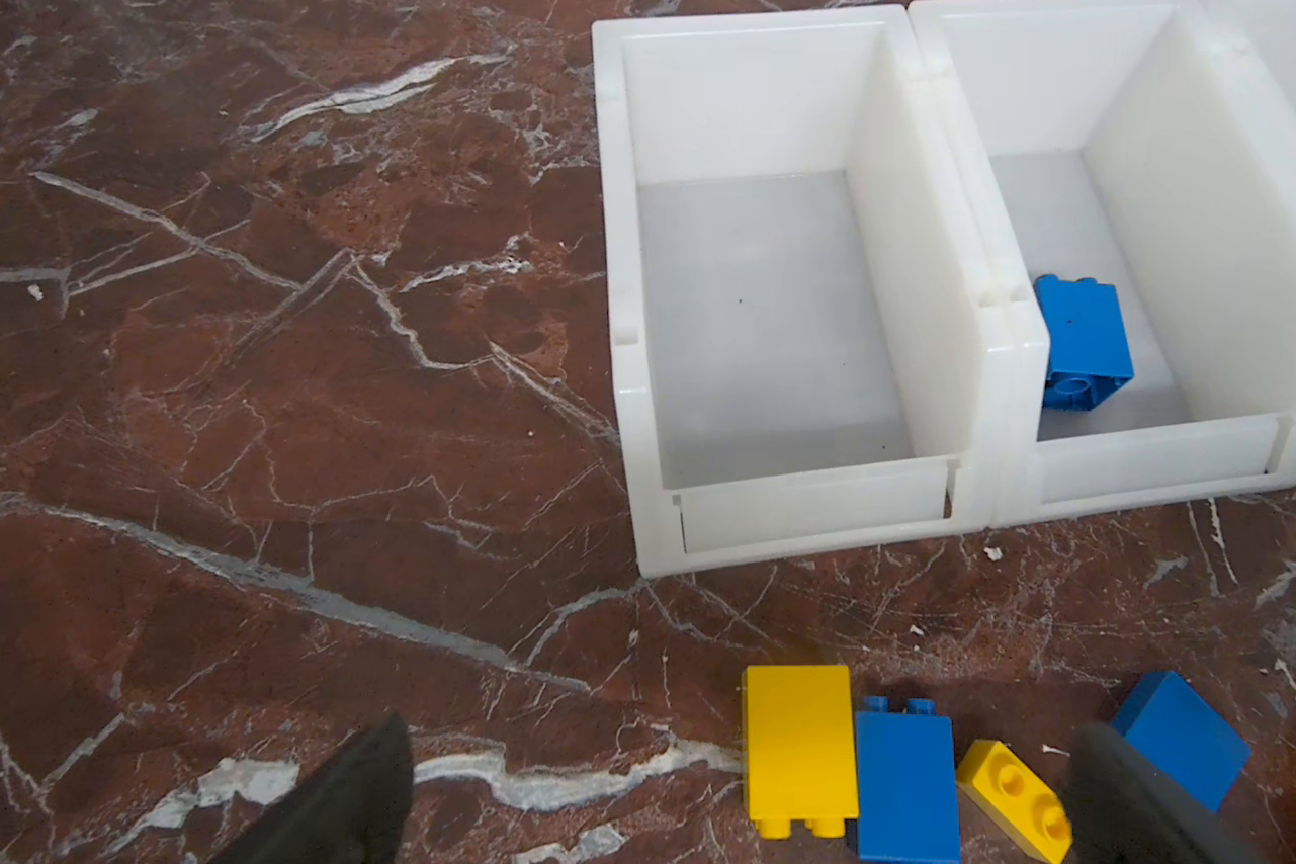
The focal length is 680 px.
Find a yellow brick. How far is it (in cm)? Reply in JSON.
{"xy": [801, 770], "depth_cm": 19.9}
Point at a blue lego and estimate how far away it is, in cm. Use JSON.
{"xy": [1173, 727], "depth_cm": 22.4}
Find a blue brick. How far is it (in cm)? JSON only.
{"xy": [902, 829], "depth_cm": 20.8}
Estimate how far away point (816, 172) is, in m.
0.323
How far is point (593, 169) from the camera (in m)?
0.322
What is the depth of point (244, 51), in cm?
33.9
